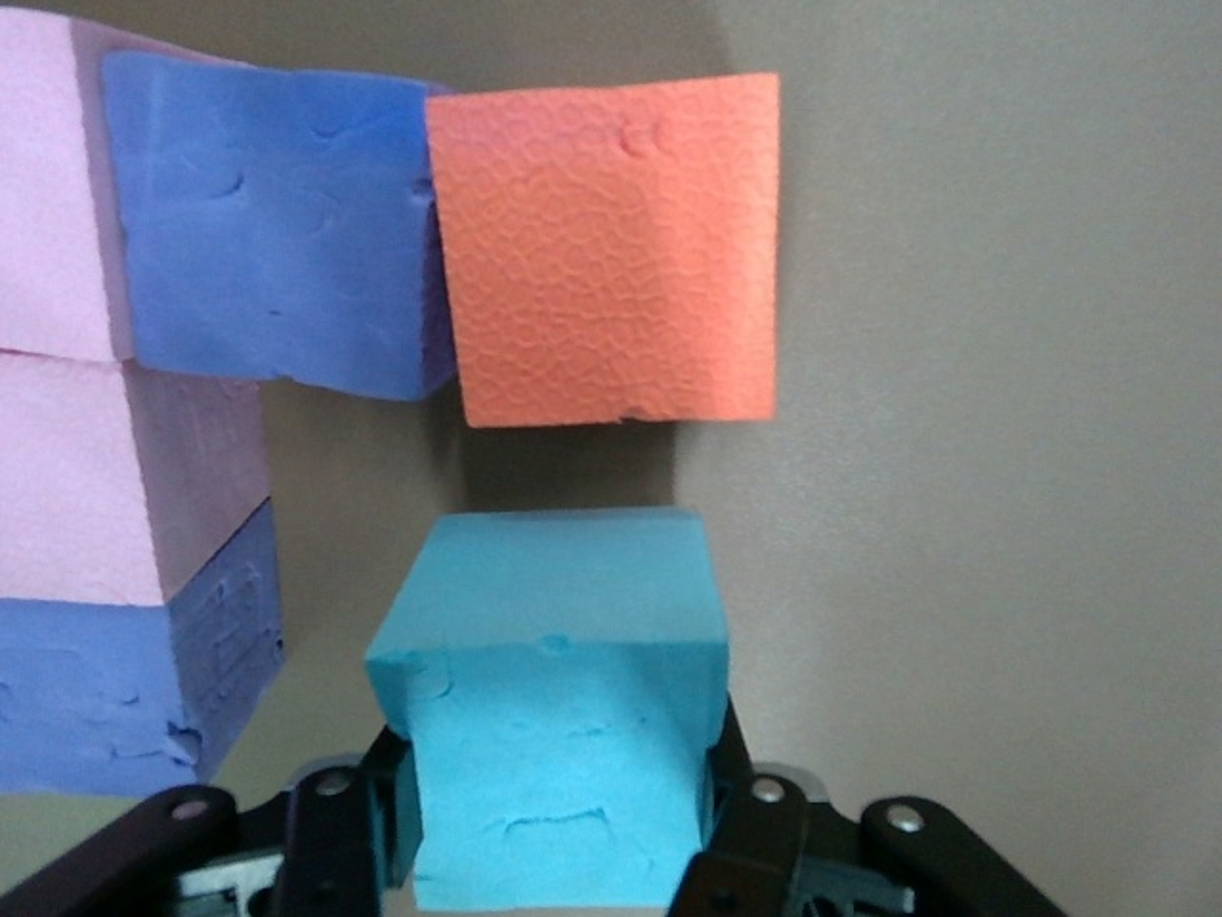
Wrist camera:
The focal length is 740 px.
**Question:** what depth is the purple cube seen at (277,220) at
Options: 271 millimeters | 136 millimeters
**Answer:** 136 millimeters

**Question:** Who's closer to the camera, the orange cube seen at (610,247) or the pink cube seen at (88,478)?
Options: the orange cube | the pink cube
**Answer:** the orange cube

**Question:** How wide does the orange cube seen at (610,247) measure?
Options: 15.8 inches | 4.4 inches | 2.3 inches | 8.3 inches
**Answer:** 2.3 inches

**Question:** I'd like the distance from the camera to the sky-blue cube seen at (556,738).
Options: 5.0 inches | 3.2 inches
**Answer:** 5.0 inches

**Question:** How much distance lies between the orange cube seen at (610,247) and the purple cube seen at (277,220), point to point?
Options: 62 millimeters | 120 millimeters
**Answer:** 62 millimeters

